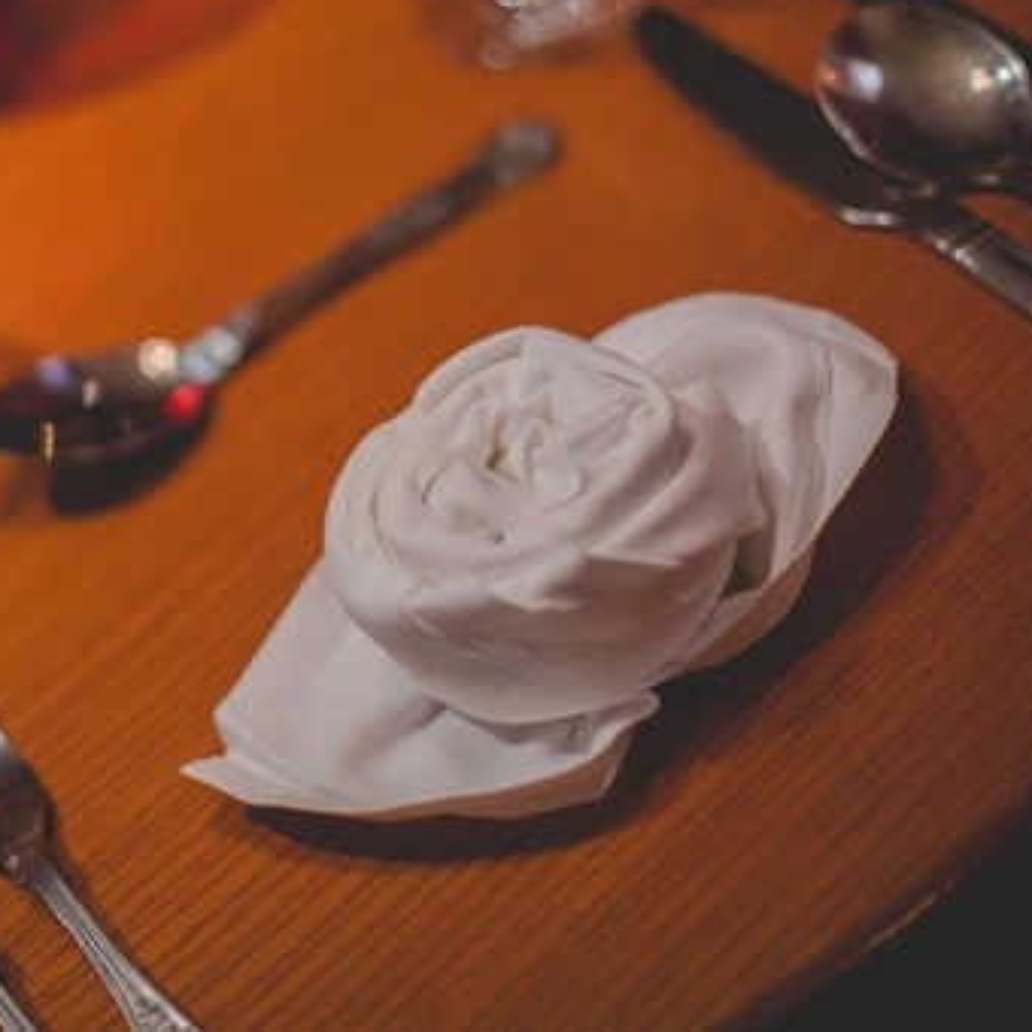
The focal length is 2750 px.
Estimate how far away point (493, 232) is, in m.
0.702
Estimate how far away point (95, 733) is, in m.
0.636
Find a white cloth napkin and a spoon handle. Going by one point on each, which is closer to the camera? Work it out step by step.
White cloth napkin: at (550, 556), depth ≈ 55.2 cm
Spoon handle: at (374, 244), depth ≈ 71.1 cm
Comparison: 55.2 < 71.1
Answer: white cloth napkin
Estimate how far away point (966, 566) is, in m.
0.583
